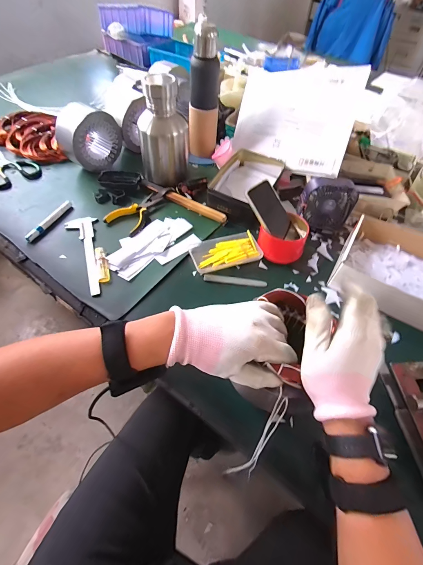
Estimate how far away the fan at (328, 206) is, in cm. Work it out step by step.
Edge pixels: (297, 204), (356, 204)
Real span parallel to the image plane ≈ 14.0 cm
Span in the image = 356 − 297 = 59 px
Focal length ≈ 280 px
Distance from the camera = focal length × real span / span in the image = 280 × 14.0 / 59 = 66.4 cm
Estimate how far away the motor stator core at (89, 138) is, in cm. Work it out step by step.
Edge pixels: (89, 106), (89, 171)
Real span parallel to the image plane ≈ 17.7 cm
Span in the image = 171 − 106 = 65 px
Distance from the camera = focal length × real span / span in the image = 280 × 17.7 / 65 = 76.2 cm
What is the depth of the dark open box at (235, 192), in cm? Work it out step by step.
Edge pixels: (260, 154), (228, 220)
Real span parallel to the image plane ≈ 19.1 cm
Span in the image = √((260 − 228)² + (220 − 154)²) = 73 px
Distance from the camera = focal length × real span / span in the image = 280 × 19.1 / 73 = 73.3 cm
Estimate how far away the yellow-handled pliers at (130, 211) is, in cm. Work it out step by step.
Edge pixels: (103, 221), (165, 194)
Real span parallel to the image plane ≈ 16.3 cm
Span in the image = √((165 − 103)² + (221 − 194)²) = 68 px
Distance from the camera = focal length × real span / span in the image = 280 × 16.3 / 68 = 67.1 cm
